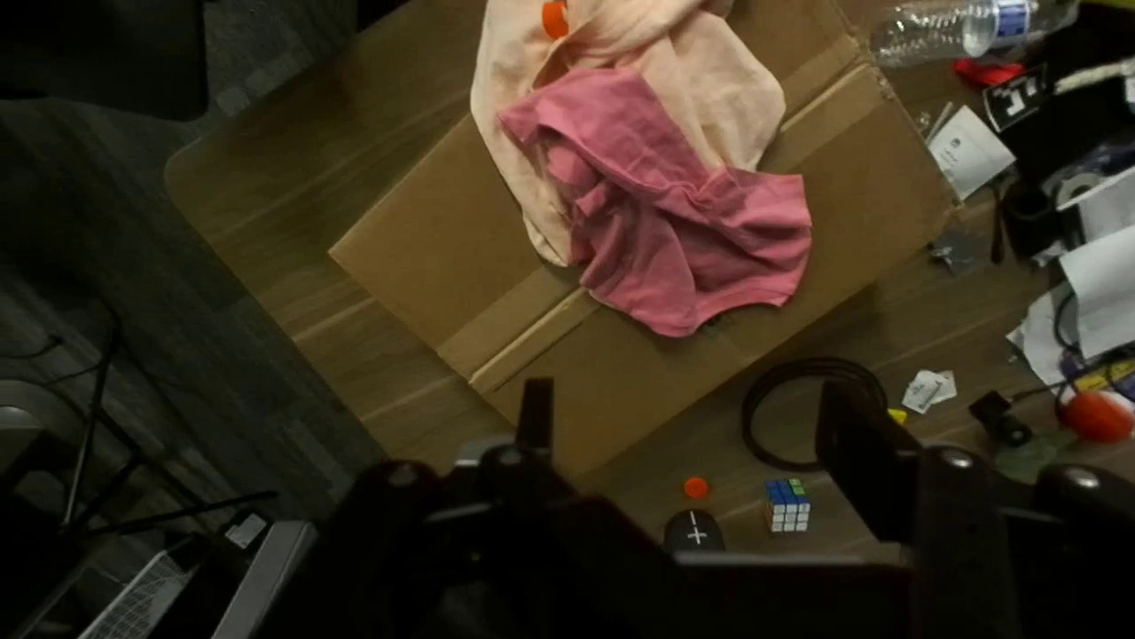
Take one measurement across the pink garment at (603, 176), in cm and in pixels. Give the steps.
True size ≈ 30.6 cm
Endpoints: (501, 112), (789, 295)
Size in pixels = √((789 − 501)² + (295 − 112)²) = 341 px
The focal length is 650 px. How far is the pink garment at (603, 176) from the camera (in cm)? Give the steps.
Depth = focal length × true size / size in pixels = 650 × 30.6 / 341 = 58.3 cm
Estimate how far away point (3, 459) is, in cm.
161.1
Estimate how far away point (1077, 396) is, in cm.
98.8
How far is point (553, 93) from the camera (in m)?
0.463
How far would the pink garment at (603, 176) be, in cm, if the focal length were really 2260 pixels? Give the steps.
Depth = focal length × true size / size in pixels = 2260 × 30.6 / 341 = 202.8 cm
